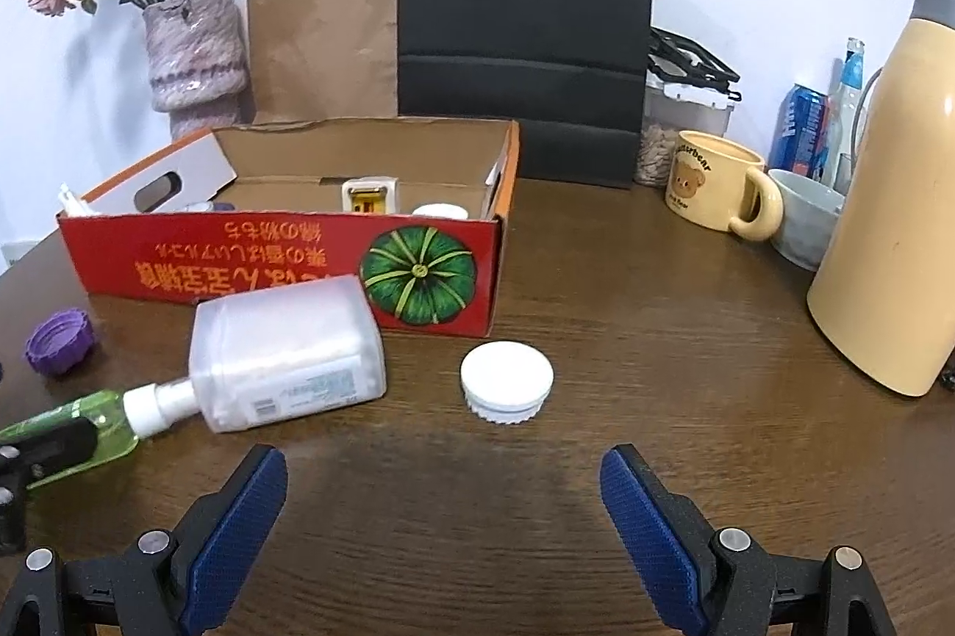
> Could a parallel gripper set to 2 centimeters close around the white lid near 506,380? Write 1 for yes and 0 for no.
0
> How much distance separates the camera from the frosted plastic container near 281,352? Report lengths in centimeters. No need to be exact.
Looks like 18 centimeters.
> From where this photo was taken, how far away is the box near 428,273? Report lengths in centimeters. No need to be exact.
It's roughly 22 centimeters from the lens.
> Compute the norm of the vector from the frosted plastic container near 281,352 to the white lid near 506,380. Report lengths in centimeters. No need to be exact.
Estimated: 10 centimeters.
